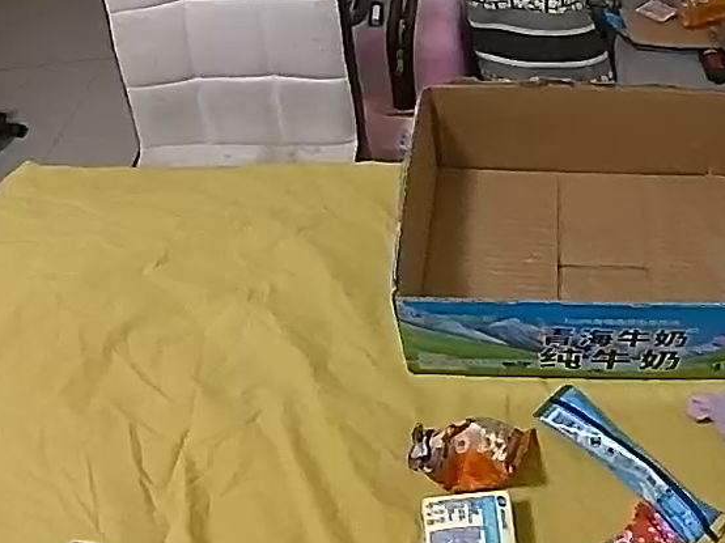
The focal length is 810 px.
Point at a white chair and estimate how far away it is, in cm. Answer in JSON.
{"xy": [227, 33], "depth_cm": 132.9}
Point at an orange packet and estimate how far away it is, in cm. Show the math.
Position in the image: (473, 450)
Opposite edges: (407, 455), (530, 455)
Span in the image = 530 - 407 = 123 px
Physical span ≈ 10.4 cm
Depth = focal length × physical span / span in the image = 810 × 10.4 / 123 = 68.5 cm
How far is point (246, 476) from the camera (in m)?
0.695
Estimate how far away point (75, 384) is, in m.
0.756
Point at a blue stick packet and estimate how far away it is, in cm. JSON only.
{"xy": [626, 465], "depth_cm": 68.0}
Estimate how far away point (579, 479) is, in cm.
68.2
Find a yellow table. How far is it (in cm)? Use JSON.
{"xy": [195, 419], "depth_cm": 73.3}
